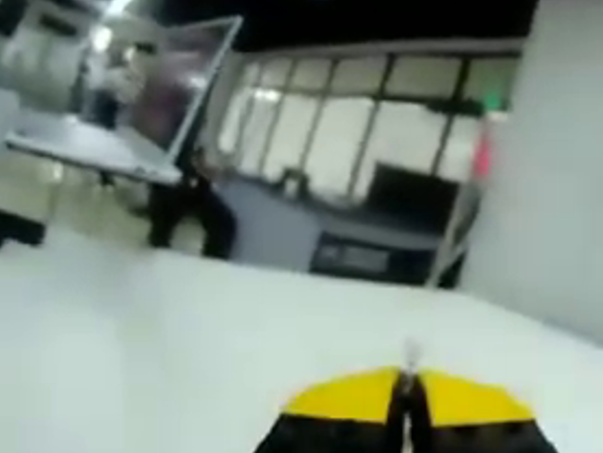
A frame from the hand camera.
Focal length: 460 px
### How far is pixel (48,356) from pixel (445,427)? In centimeters, please. Answer in a sentence.
A straight line from pixel (48,356) to pixel (445,427) would be 35.2 centimeters long.

### I want to know how far pixel (445,105) is from the camera. In centimeters, please. Answer in a sentence.
Looking through the camera, pixel (445,105) is about 374.2 centimeters away.

### What depth does the camera see pixel (345,166) at? In centimeters, please. Answer in a sentence.
The camera sees pixel (345,166) at a depth of 455.8 centimeters.

### How far away does pixel (480,421) sit from the point where this was shot? In centimeters, please. Answer in a sentence.
The distance from the camera to pixel (480,421) is 8.7 centimeters.

